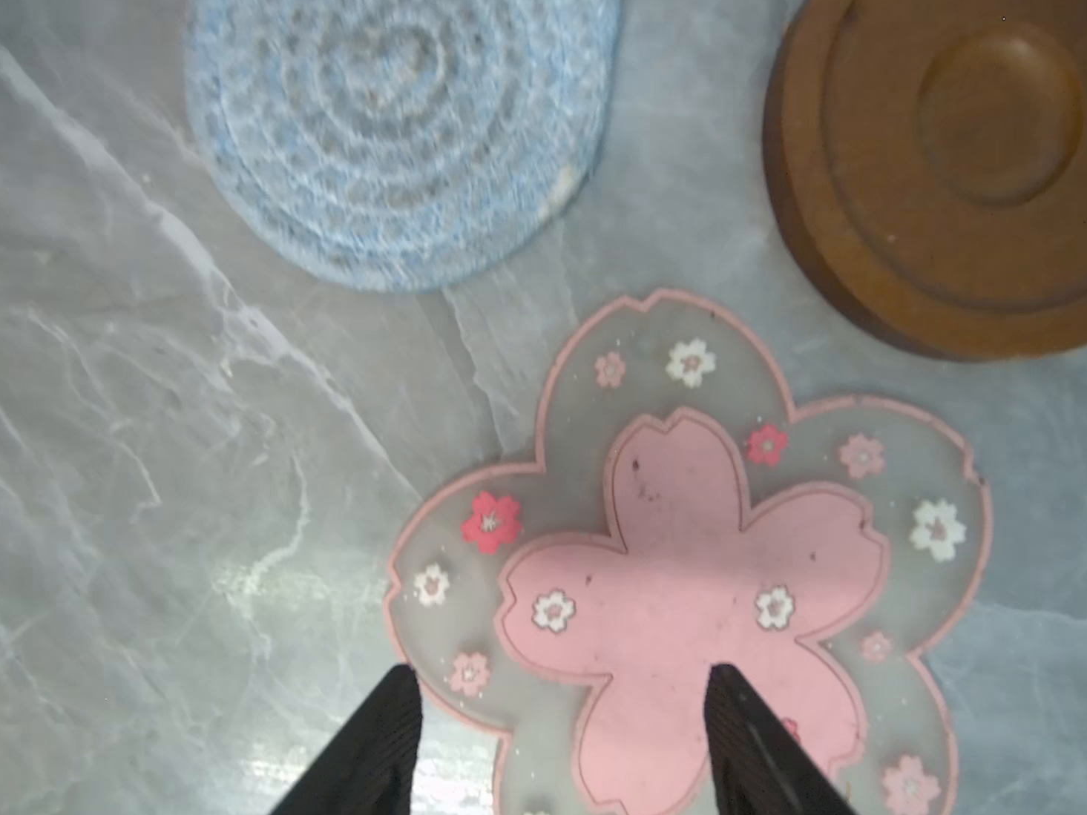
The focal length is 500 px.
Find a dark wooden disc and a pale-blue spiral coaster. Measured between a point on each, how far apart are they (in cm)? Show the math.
Dark wooden disc: pixel (1007, 150), depth ~ 12.3 cm
Pale-blue spiral coaster: pixel (398, 121), depth ~ 12.4 cm
Difference across the image ~ 15.1 cm
Depth difference = 12.4 - 12.3 = 0.1 cm
Distance = sqrt(difference across the image**2 + depth difference**2) = sqrt(15.1**2 + 0.1**2) = 15.1 cm
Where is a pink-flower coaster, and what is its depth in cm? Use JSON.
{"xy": [691, 590], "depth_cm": 13.2}
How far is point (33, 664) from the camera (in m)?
0.132
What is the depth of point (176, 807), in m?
0.133
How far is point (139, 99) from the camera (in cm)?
13.0
